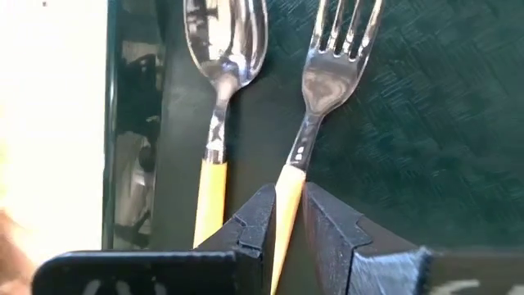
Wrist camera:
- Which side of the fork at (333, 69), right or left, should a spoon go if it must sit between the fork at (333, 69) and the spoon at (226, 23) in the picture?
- left
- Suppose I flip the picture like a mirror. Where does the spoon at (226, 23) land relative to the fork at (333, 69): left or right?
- right
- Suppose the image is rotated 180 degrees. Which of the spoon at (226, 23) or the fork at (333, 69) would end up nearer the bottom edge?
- the spoon
